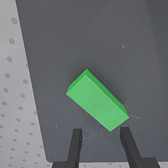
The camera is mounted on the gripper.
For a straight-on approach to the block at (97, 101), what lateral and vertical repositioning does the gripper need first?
left: 3 mm; up: 15 mm

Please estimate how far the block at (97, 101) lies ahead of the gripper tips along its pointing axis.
about 60 mm

